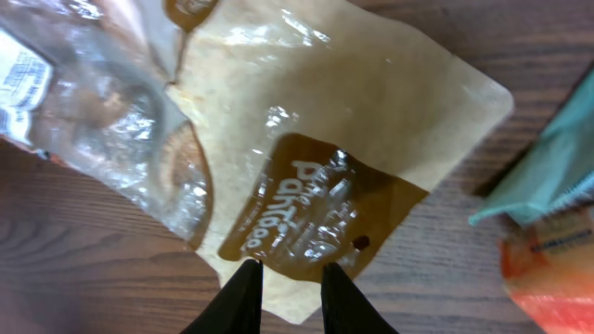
Do I correct left or right to get aligned with the teal packet?
Answer:
right
Do I correct left or right to get aligned with the white label?
Answer:
left
To get the white label straight ahead of the gripper, up or down in its camera view?
Answer:
up
Along the gripper's forward direction, how far do the fingertips have left to the white label?
Answer:
approximately 6.2 centimeters
